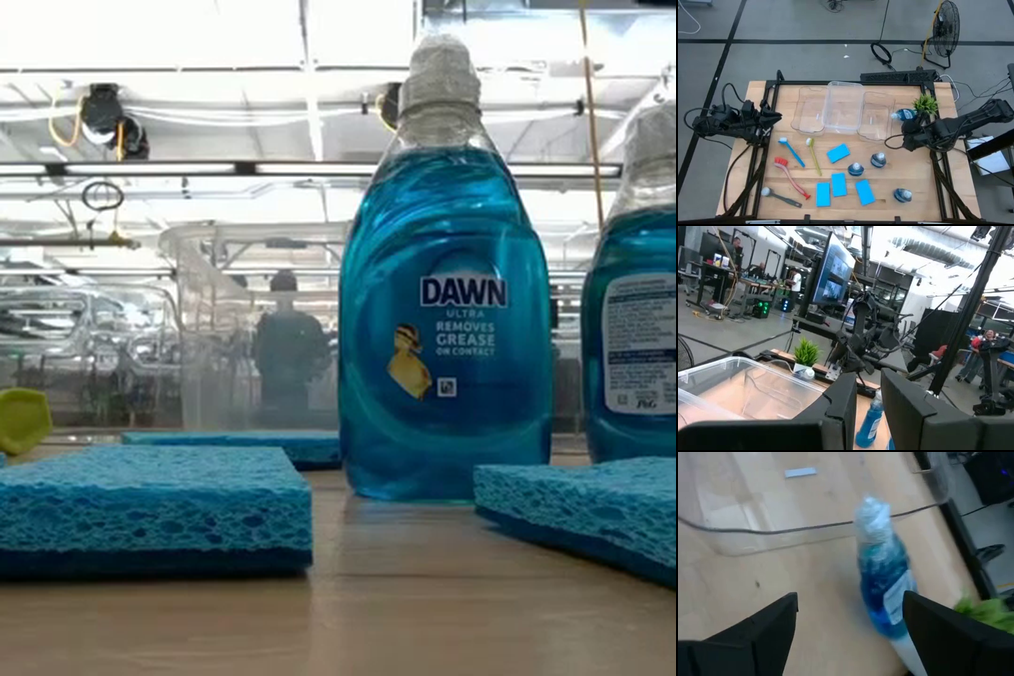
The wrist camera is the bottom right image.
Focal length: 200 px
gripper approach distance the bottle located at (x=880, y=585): 7 cm
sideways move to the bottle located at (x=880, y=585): right by 4 cm
